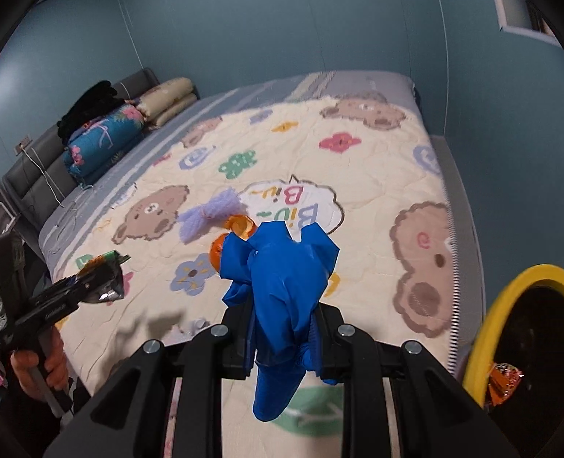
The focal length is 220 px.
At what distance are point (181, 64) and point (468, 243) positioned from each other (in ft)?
8.191

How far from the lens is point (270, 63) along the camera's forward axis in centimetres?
135.3

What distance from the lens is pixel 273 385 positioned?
94mm

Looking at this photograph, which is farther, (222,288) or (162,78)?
(162,78)

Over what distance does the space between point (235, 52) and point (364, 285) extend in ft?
6.236

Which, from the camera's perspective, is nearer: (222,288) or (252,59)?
(222,288)

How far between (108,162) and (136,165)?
50.8 cm

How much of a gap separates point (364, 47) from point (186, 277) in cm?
160.3

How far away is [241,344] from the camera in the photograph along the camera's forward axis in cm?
7.1

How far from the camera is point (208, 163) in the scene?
1.748ft

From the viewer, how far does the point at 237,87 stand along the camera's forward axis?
5.247 ft

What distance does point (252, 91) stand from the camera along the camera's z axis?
4.244ft

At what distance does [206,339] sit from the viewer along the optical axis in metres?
0.068

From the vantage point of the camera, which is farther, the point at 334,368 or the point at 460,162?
the point at 460,162

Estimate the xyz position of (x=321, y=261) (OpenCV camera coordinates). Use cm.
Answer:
(1.8, 1.5, 10.3)

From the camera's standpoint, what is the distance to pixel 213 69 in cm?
151.0

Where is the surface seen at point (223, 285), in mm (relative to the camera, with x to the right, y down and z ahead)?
(-76, 74, 280)

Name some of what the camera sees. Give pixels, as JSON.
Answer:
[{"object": "bin", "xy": [536, 346]}]
